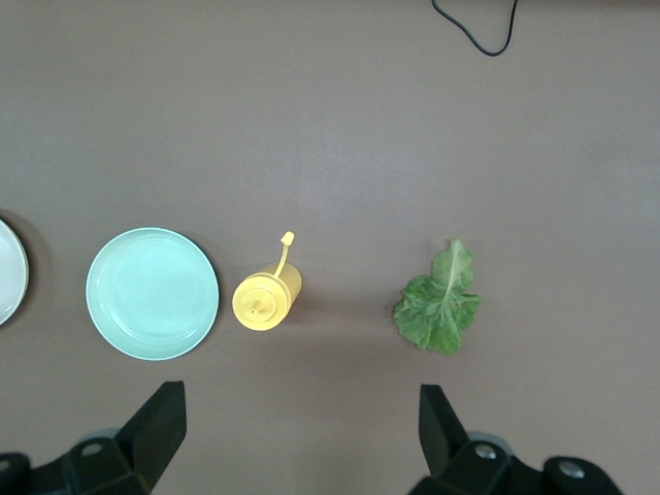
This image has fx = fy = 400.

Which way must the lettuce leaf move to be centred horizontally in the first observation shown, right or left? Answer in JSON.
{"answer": "left"}

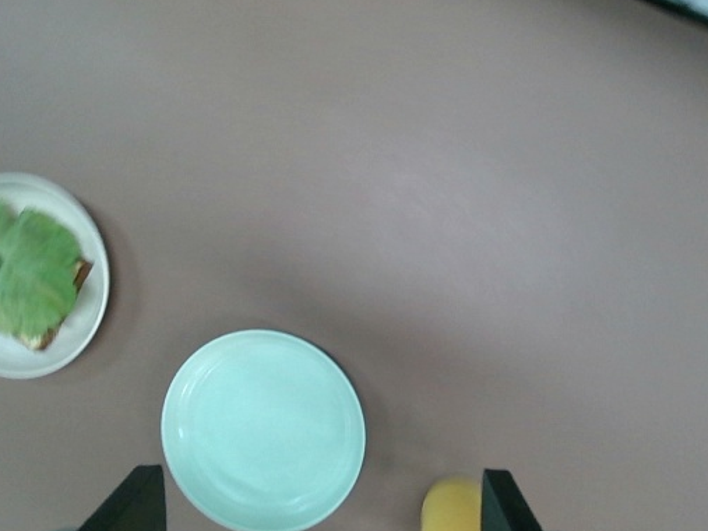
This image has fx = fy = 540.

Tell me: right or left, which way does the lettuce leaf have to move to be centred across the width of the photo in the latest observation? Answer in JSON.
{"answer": "right"}

